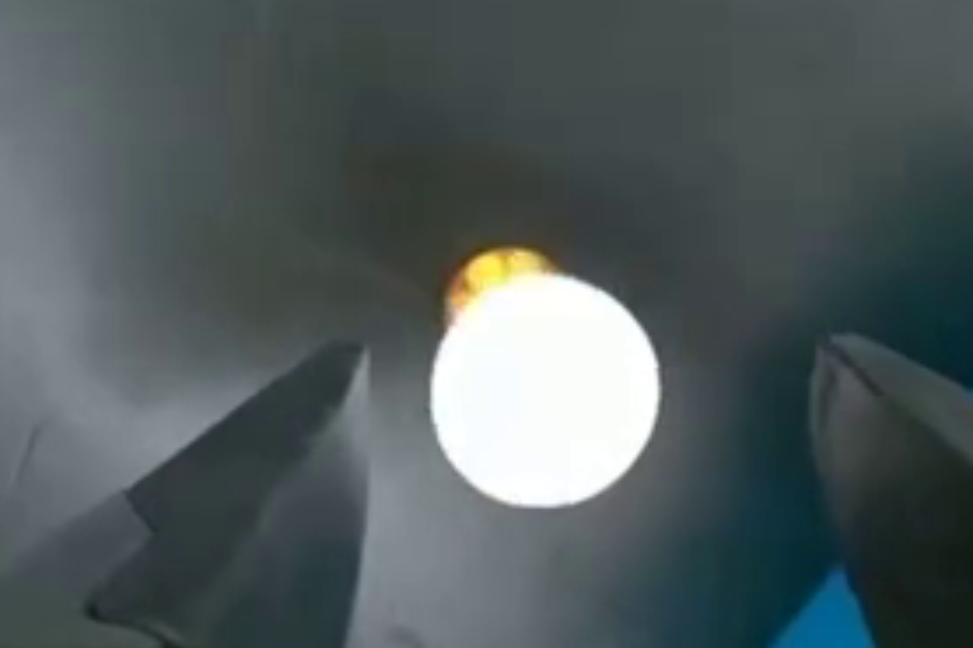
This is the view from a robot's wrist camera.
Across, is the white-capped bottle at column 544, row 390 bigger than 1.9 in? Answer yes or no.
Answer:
No
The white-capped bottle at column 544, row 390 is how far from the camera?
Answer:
5.4 in
